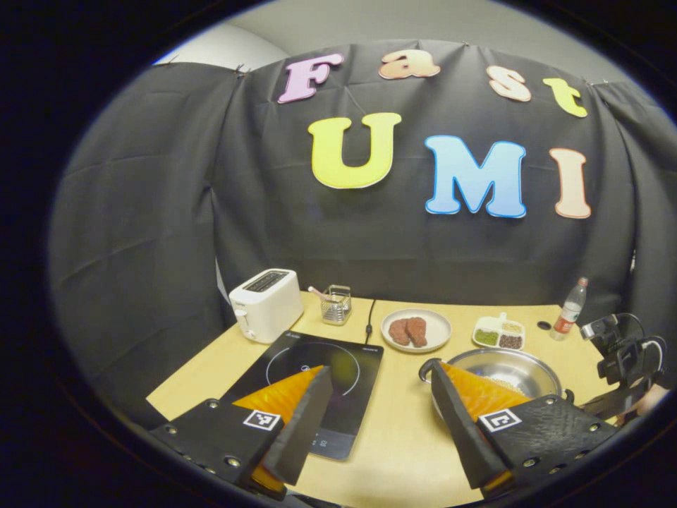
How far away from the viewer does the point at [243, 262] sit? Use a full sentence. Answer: From the lens, the point at [243, 262] is about 101.6 centimeters away.
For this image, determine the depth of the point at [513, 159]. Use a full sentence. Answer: The depth of the point at [513, 159] is 55.3 centimeters.
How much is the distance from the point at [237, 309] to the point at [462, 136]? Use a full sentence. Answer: The estimated distance from the point at [462, 136] to the point at [237, 309] is 96.1 centimeters.
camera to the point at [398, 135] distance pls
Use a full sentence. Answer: In this image, the depth of the point at [398, 135] is roughly 67.9 centimeters.
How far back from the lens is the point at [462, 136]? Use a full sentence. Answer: The point at [462, 136] is at a depth of 60.0 centimeters.
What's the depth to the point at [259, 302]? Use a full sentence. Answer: The point at [259, 302] is at a depth of 56.8 centimeters.
